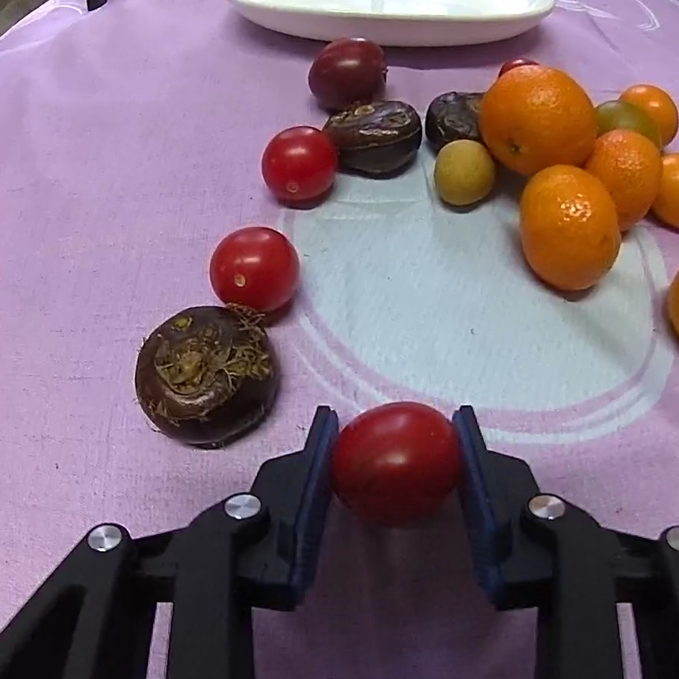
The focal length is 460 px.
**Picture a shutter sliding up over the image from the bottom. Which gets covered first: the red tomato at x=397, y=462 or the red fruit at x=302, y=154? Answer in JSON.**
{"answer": "the red tomato"}

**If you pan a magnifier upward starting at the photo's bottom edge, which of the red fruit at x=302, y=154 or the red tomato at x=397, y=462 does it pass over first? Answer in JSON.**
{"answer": "the red tomato"}

